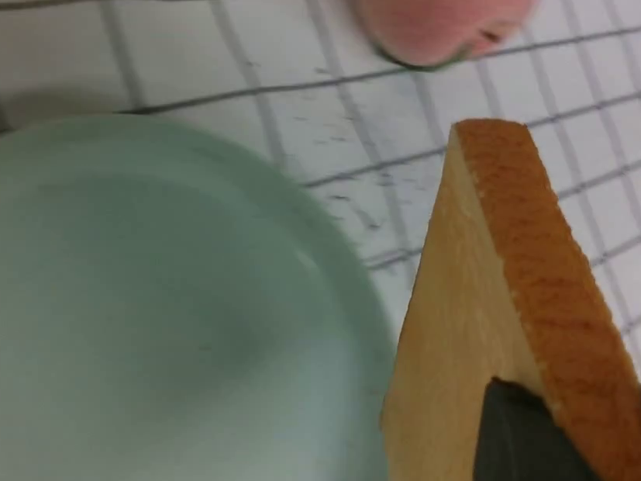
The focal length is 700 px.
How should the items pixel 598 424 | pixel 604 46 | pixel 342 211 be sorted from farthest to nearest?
1. pixel 604 46
2. pixel 342 211
3. pixel 598 424

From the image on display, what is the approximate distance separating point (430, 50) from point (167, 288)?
6.06 inches

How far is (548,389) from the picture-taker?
97 mm

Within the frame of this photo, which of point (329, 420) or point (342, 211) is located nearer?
point (329, 420)

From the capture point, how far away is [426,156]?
0.331 meters

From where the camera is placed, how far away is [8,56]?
8.67 inches

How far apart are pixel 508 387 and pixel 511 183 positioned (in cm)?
3.7

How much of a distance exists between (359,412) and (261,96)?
13.0 cm

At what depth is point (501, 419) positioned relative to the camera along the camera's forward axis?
0.103 m

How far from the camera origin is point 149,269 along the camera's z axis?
0.230 m

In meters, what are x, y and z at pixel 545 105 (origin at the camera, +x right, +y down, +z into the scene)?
(0.125, -0.075, 0.399)

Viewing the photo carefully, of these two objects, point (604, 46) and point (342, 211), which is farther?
point (604, 46)

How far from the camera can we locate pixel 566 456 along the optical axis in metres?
0.093

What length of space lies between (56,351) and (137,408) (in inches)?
1.25

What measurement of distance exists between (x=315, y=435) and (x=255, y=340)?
0.042 m

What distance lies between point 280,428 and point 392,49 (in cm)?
17.2

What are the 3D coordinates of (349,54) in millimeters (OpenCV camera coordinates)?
(13, -82, 312)

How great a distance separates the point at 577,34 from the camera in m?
0.436

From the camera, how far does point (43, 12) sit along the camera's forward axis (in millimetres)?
230

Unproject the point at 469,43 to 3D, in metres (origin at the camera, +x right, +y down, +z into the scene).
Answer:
(0.061, -0.082, 0.295)

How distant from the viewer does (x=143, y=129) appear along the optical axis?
0.223 metres

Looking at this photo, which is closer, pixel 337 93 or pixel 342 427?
pixel 342 427

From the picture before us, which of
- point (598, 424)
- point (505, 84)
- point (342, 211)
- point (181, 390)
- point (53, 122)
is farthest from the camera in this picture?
point (505, 84)
